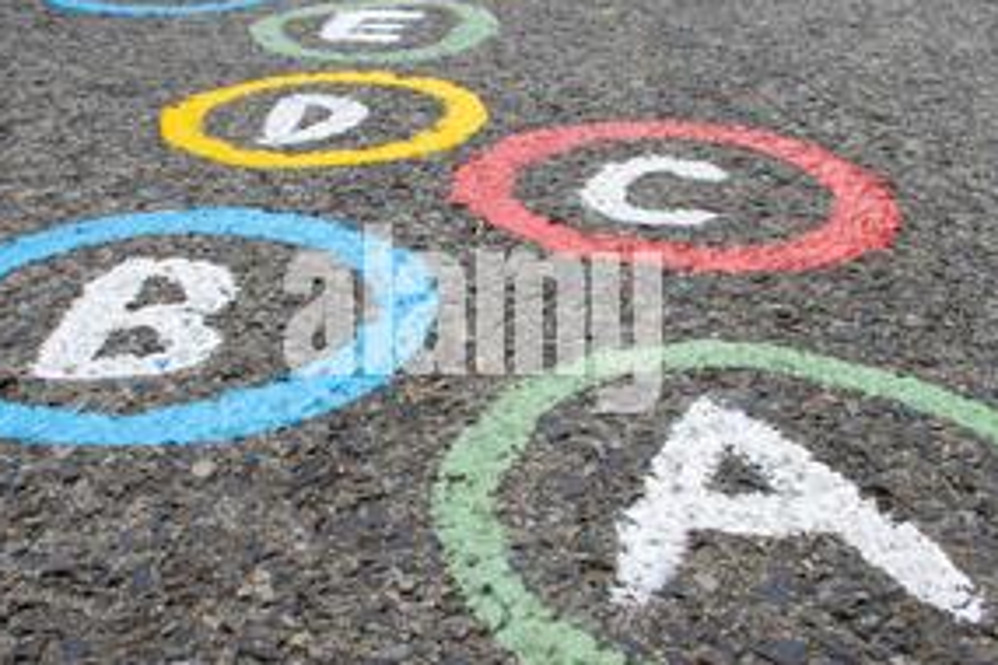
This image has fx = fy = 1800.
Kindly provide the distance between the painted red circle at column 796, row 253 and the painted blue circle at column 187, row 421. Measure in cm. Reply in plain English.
~40.7 cm
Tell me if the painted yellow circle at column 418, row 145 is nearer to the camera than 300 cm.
Yes.
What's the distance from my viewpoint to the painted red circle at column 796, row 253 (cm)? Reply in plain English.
I'd say 112.8 cm.
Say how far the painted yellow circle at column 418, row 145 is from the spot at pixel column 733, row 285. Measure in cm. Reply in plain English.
Around 32.0 cm.
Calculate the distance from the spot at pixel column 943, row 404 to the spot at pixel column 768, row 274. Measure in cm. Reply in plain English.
About 16.9 cm apart.
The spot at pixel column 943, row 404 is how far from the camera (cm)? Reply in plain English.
The depth is 96.8 cm.
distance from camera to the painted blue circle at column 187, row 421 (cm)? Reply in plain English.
Maybe 95.0 cm.
